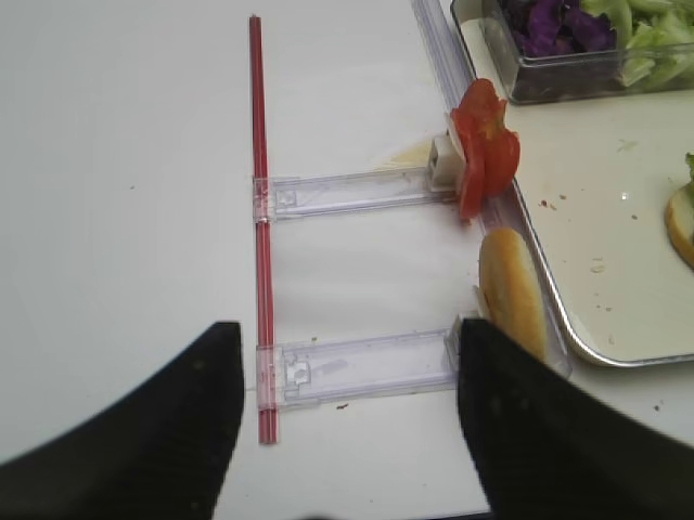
Operator: Which side of the fingers is the red strip on, and how far over?
Options: left: 2 inches | right: 2 inches
Robot: left: 2 inches
Operator: Which side of the fingers is the tray @ (x=601, y=170) on, and how far over?
Options: left: 8 inches | right: 8 inches
Robot: right: 8 inches
Operator: on the wrist cam picture how far up or down is the red strip from where the fingers aim
Options: down: 6 inches | up: 6 inches
Robot: down: 6 inches
Operator: How far must I push the gripper forward so the fingertips line up with the red strip?
Options: 6 inches | 11 inches | 3 inches | 19 inches
Robot: 6 inches
Operator: Looking at this photo, what's the depth of the tray @ (x=601, y=170)?
Options: 16 inches | 9 inches
Robot: 16 inches
